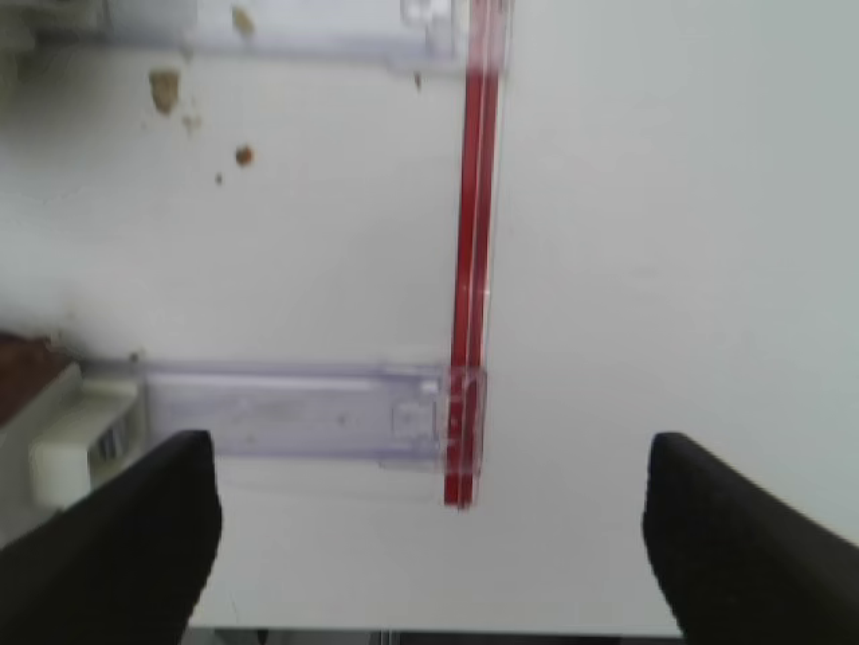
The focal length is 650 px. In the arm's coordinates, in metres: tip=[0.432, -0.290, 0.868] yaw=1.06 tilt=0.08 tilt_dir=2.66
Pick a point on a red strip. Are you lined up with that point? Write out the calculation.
Red strip: pixel (470, 269)
Spot straight below the gripper: (431, 308)
Offset right in the image ≈ 0.013 m
Offset up in the image ≈ 0.013 m
Image right, in the arm's axes = (cos(yaw), sin(yaw)) = (cos(1.06), sin(1.06)) = (0.489, 0.872)
Image up, in the arm's axes = (-sin(yaw), cos(yaw)) = (-0.872, 0.489)
Move = offset right × image right + offset up × image up = 0.013 × (0.489, 0.872) + 0.013 × (-0.872, 0.489) = (-0.005, 0.018) m
Goal = tip + move = (0.432, -0.290) + (-0.005, 0.018) = (0.427, -0.272) m
Length of the move = √((-0.005)² + 0.018²) = 0.019 m
Lined up (within 0.02 m)? 0.019 < 0.02, so yes
